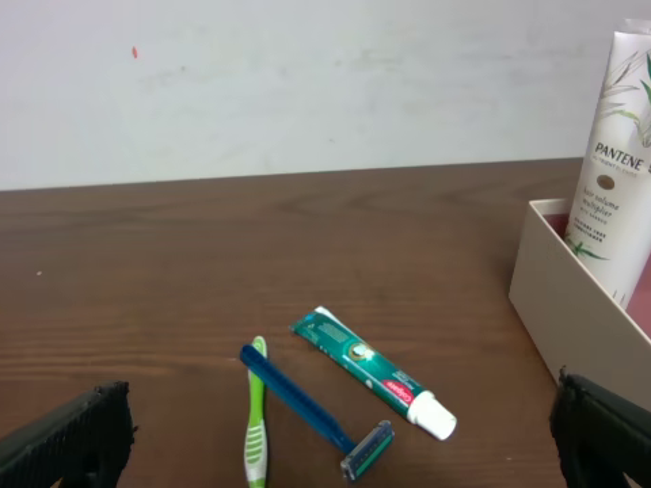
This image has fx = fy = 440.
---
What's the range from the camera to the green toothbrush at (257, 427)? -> Depth: 10.2 inches.
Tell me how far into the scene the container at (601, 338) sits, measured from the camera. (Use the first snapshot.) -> It's about 9.1 inches away.
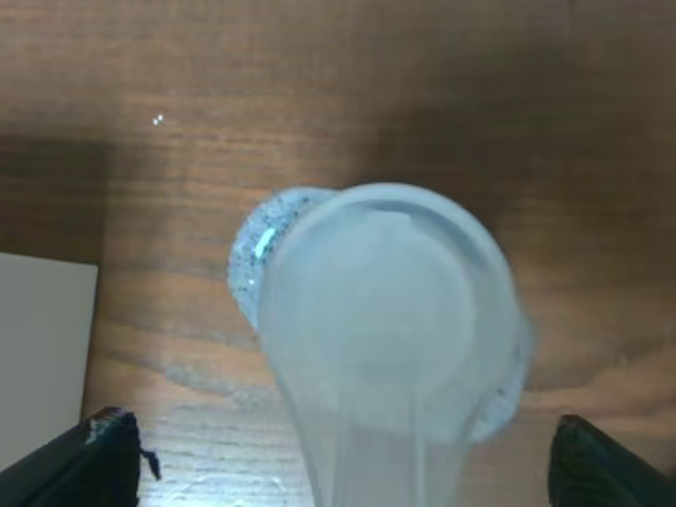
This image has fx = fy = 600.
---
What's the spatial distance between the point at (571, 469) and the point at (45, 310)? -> About 7.2 inches apart.
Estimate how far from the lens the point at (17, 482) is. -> Approximately 2.8 inches.
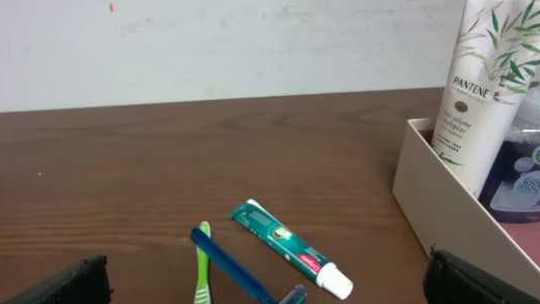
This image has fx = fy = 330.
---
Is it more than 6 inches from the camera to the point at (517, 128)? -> yes
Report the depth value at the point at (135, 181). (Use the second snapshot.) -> Maybe 9.9 inches.
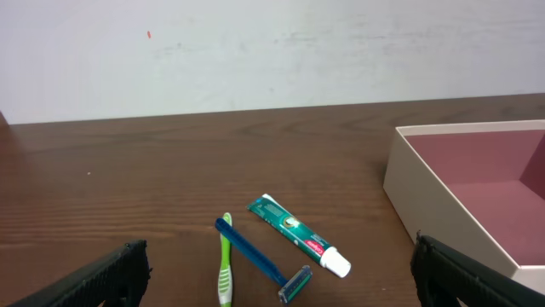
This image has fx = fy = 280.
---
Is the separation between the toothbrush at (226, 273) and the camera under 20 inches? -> yes
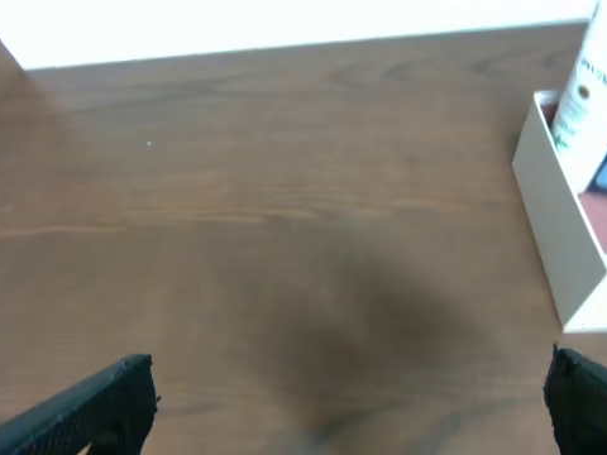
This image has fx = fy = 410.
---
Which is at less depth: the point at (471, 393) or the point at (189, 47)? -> Looks like the point at (471, 393).
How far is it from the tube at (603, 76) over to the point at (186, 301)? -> Just about 15.3 inches.
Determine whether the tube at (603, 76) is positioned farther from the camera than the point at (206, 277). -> no
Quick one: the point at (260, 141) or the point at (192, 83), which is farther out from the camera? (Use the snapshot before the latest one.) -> The point at (192, 83), I'd say.
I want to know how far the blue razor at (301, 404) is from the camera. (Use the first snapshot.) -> Roughly 10.9 inches from the viewpoint.
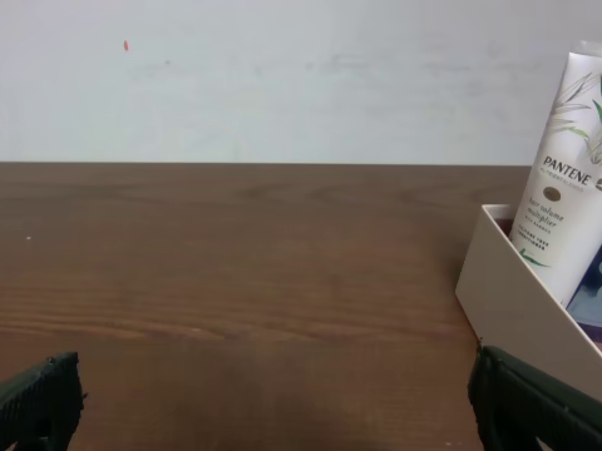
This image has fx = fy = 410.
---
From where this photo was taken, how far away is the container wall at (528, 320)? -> Roughly 10.2 inches from the viewpoint.
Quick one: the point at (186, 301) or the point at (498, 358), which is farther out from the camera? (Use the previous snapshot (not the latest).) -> It would be the point at (186, 301).
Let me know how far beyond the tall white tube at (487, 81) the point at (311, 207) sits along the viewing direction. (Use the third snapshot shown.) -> 4.6 inches, approximately.
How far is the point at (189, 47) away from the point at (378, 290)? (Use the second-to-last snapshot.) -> Just about 20.4 inches.
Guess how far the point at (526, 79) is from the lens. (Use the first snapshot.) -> Roughly 21.8 inches.
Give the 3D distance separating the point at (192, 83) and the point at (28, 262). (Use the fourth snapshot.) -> Around 15.6 inches.
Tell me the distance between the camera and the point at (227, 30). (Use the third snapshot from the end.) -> Somewhere near 20.6 inches.
